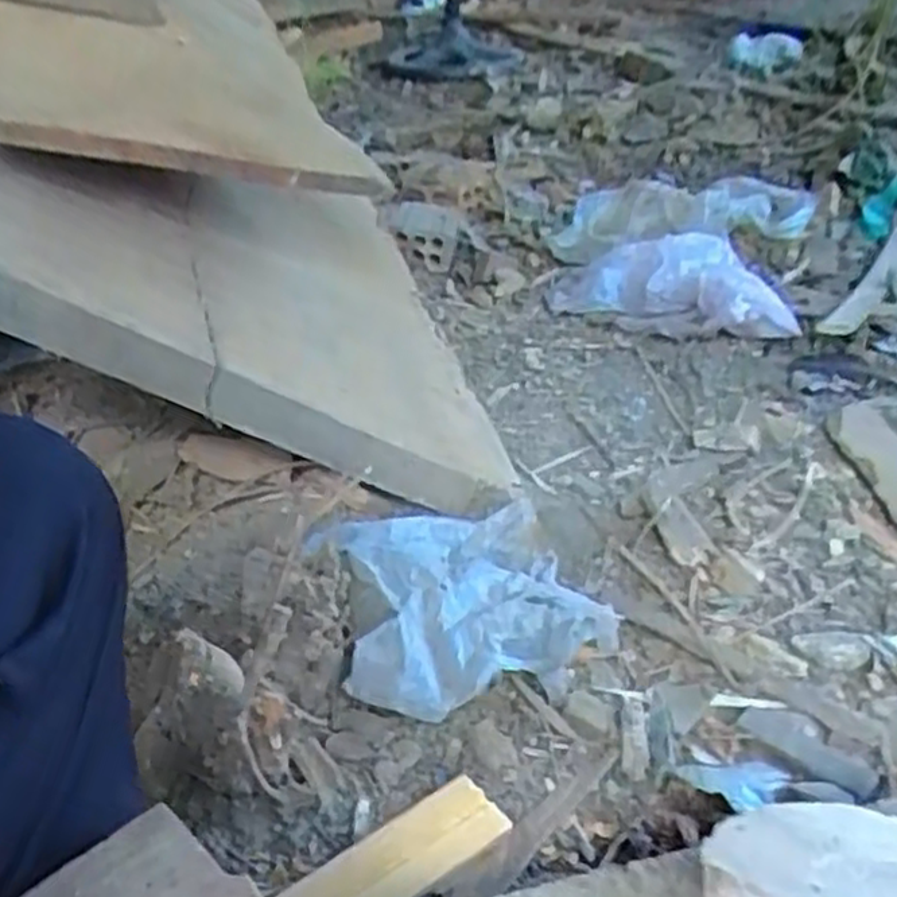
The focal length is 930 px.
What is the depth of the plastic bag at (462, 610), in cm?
77.7
